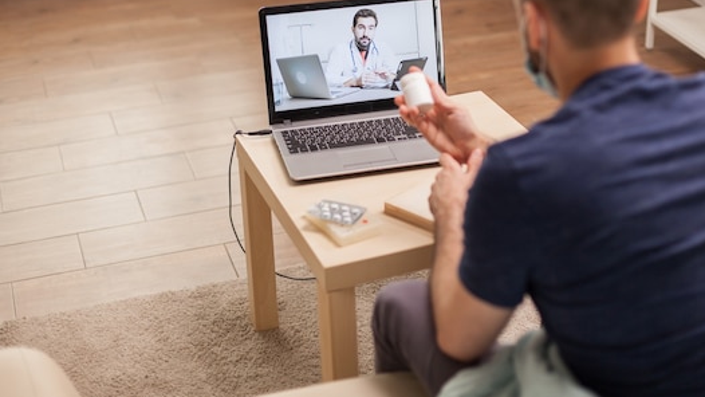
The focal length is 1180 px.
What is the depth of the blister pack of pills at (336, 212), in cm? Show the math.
Edge pixels: (312, 207), (362, 218)
Real size ≈ 8.7 cm
Apparent size = √((362 − 312)² + (218 − 207)²) = 51 px
Distance = focal length × real size ÷ apparent size = 1180 × 8.7 ÷ 51 = 201.3 cm
